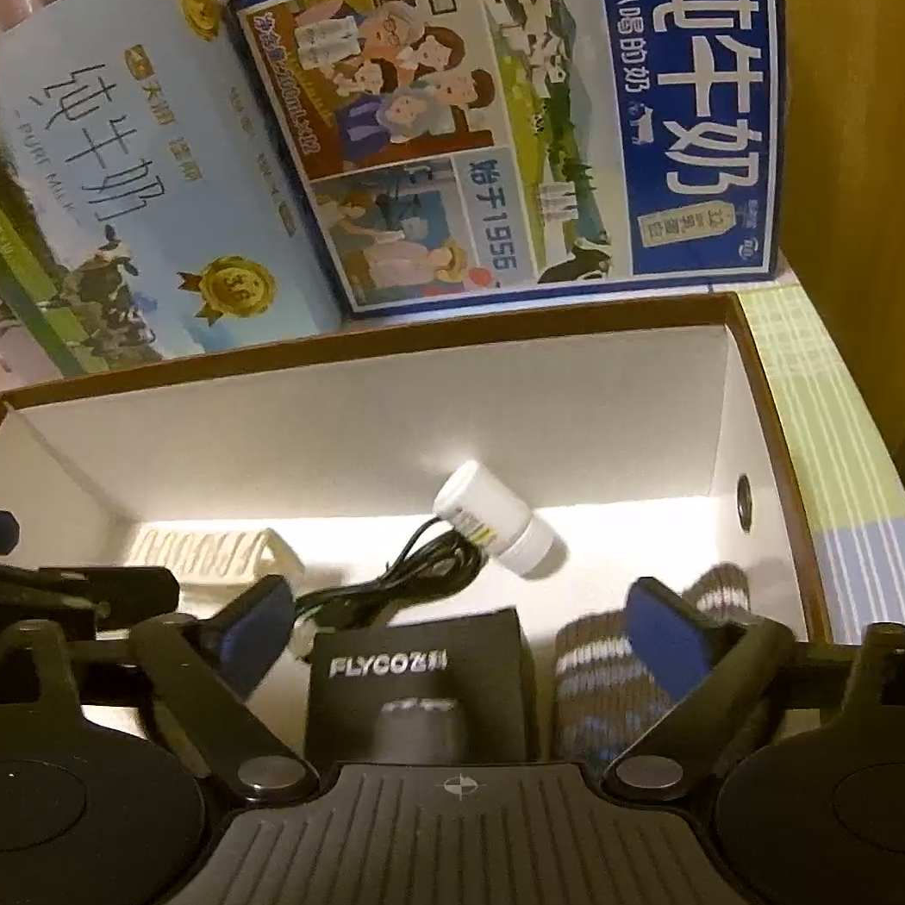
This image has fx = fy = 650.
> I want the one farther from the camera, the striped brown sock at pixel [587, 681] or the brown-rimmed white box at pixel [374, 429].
The brown-rimmed white box.
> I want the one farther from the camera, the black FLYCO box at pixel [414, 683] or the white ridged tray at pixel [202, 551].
The white ridged tray.
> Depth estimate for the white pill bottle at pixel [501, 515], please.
It's 26.0 cm away.
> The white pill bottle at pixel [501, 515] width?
Around 2.7 cm, I'd say.
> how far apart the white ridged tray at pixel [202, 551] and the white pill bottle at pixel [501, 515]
Roughly 13.4 cm in a straight line.
